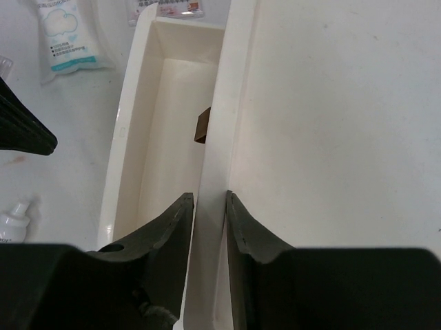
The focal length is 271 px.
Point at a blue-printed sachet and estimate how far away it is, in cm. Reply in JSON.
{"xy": [66, 41], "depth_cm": 36.9}
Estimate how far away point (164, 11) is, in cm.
42.3
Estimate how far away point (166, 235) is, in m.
0.09
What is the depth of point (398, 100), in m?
0.17
